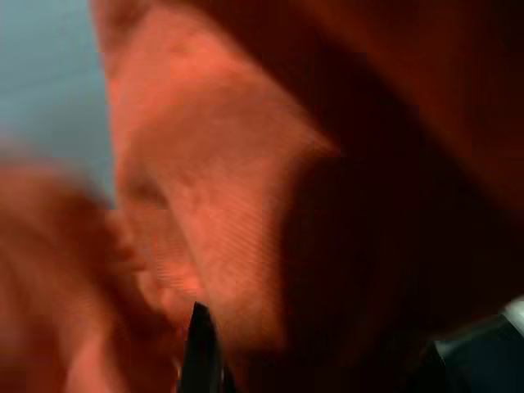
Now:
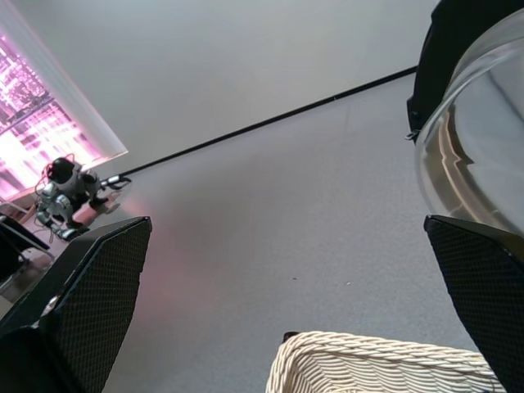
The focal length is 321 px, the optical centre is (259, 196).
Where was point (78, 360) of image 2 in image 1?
on the gripper
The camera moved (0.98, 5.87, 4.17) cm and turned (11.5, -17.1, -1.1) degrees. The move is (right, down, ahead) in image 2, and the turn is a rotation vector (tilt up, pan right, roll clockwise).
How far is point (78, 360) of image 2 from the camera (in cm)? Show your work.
Same point in image 1: it moves with the camera, so can't triangulate
Depth ~ 6.4 cm
